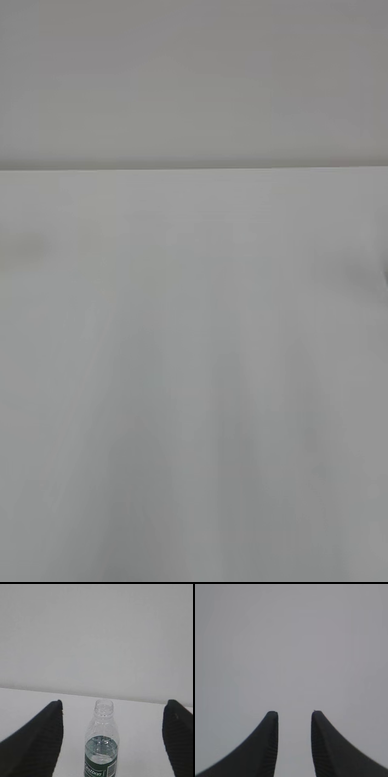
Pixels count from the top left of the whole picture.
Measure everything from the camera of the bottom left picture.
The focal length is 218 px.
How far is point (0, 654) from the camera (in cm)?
63.9
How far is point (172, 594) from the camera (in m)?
0.52
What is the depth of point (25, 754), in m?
0.07
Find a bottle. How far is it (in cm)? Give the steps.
Pixel: (101, 742)
Edge pixels: (85, 737), (119, 738)
Size in the image = √((119 − 85)² + (738 − 737)²) = 34 px
Real size ≈ 5.5 cm
Distance = focal length × real size ÷ size in the image = 218 × 5.5 ÷ 34 = 35.3 cm
